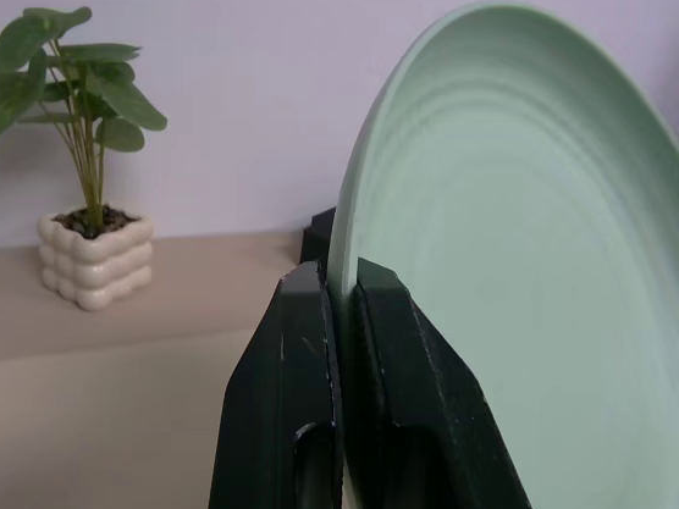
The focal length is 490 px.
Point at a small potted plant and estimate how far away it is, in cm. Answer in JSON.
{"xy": [75, 88], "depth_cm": 44.4}
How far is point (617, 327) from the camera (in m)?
0.177
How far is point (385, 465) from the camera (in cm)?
6.3
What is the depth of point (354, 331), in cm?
7.8
